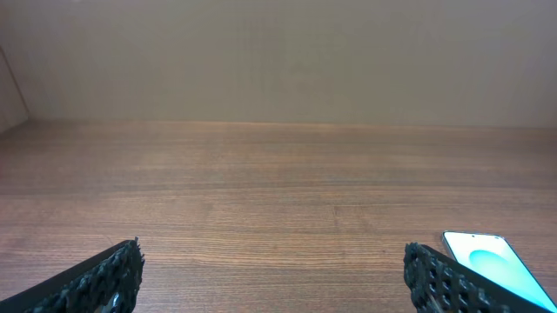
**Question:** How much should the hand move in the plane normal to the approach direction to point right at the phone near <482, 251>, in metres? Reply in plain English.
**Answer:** To center the phone near <482, 251> on the tool axis, the gripper moves 0.23 m right and 0.16 m down.

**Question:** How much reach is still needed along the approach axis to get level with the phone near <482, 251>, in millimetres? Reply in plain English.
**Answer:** The axial distance from the jaws to the phone near <482, 251> is 162 mm.

